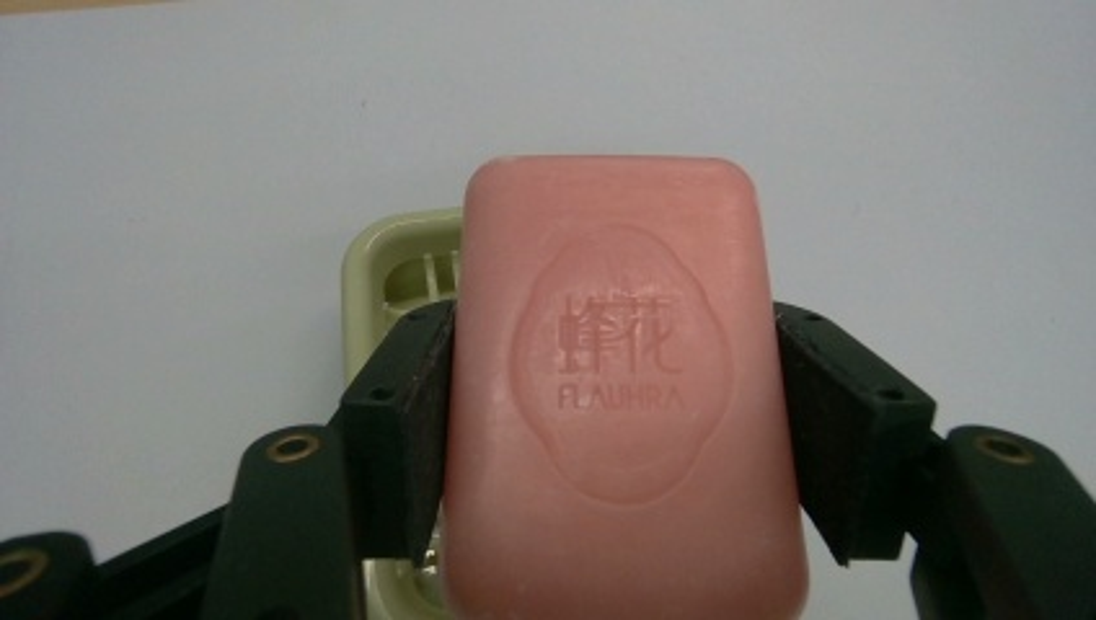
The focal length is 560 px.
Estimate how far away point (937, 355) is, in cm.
19.9
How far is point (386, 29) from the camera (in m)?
0.267
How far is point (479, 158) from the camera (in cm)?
23.1
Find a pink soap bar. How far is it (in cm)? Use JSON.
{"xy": [621, 505], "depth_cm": 7.4}
